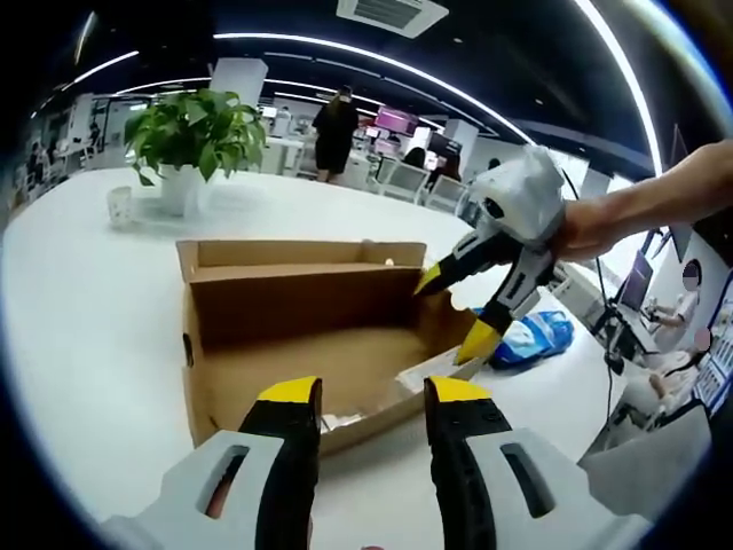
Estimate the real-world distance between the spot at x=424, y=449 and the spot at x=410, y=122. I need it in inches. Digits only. 146.2
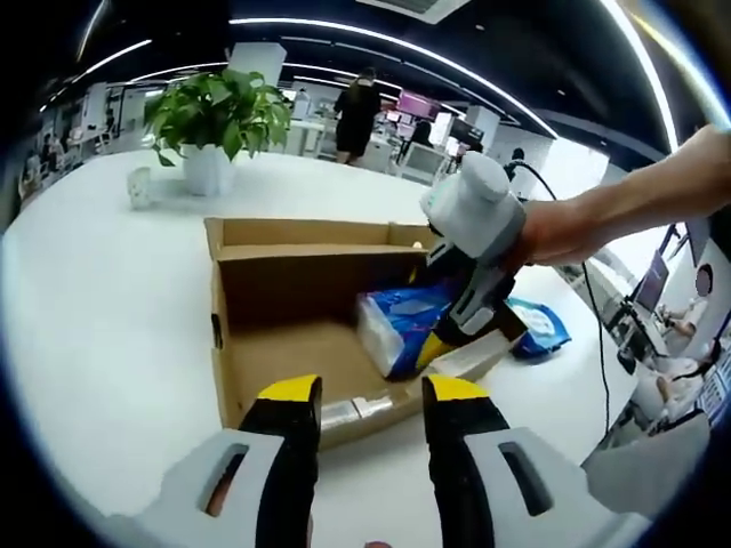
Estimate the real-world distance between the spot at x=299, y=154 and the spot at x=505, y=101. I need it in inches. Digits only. 192.5
